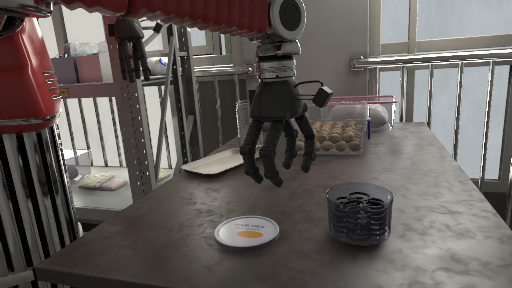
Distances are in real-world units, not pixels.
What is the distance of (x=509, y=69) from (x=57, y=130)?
1622 millimetres

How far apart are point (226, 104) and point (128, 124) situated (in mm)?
641

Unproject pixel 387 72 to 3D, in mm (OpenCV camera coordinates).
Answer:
(580, -316, 1529)

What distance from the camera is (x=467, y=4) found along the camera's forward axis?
1.381 metres

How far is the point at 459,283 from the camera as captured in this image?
44.0 cm

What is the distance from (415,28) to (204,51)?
0.963 meters

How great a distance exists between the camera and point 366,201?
573 mm

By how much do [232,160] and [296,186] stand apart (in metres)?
0.297

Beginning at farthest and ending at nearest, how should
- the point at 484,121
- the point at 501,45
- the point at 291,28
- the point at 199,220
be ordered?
the point at 484,121
the point at 501,45
the point at 199,220
the point at 291,28

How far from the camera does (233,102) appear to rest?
174.8 cm

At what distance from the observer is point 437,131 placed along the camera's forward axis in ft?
5.012

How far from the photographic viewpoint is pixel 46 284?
0.822m

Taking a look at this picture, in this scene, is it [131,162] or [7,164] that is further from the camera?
[131,162]

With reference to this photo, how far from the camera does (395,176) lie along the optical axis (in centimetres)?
82.7

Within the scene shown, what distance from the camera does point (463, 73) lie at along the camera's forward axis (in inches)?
53.24

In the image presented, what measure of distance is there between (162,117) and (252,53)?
555 mm

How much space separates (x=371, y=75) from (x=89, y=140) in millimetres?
1665

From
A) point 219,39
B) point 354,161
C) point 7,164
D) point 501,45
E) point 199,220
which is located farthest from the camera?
point 219,39

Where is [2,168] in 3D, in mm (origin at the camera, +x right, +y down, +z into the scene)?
(-543, 53, 743)

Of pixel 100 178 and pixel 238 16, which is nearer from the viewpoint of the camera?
pixel 238 16

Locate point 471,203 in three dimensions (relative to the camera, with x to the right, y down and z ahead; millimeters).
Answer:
(410, 113, 659)

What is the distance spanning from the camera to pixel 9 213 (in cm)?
76.1

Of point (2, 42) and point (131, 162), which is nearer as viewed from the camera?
point (2, 42)
